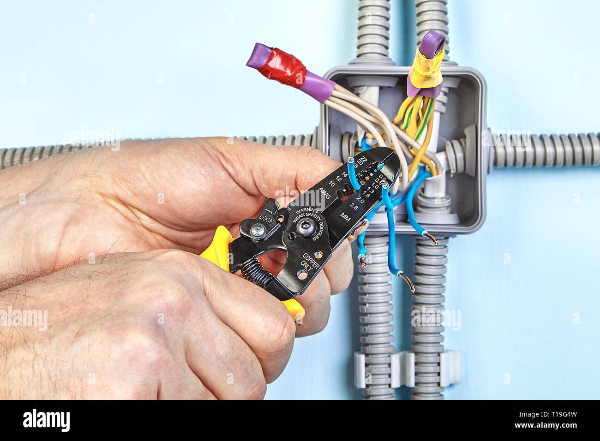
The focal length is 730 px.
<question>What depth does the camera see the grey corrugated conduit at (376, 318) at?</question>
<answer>About 485 millimeters</answer>
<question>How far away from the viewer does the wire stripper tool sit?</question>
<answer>About 390 millimeters</answer>
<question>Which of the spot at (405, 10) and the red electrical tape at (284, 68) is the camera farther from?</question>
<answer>The spot at (405, 10)</answer>
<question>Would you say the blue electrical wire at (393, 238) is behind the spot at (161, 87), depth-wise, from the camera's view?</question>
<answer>Nope</answer>
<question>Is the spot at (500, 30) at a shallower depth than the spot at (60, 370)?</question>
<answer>Nope</answer>
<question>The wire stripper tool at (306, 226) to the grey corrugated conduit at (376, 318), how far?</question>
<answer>About 123 millimeters</answer>
